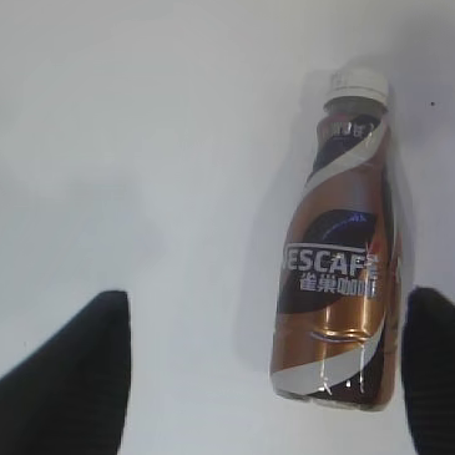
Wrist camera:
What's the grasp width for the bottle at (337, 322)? Around 5.5cm across.
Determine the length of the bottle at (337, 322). It's about 16.2cm long.
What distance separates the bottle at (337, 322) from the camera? The camera is 26.7cm from the bottle at (337, 322).
